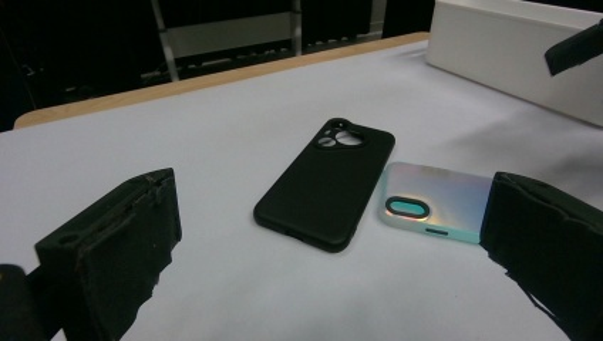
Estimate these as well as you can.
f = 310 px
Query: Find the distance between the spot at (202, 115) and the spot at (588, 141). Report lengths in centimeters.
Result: 42.8
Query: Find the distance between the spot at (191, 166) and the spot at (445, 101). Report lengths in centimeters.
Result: 32.3
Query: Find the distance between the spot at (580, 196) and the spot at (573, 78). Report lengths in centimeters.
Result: 16.7
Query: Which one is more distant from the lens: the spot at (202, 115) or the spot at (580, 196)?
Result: spot at (202, 115)
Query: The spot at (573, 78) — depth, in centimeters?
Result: 34.6
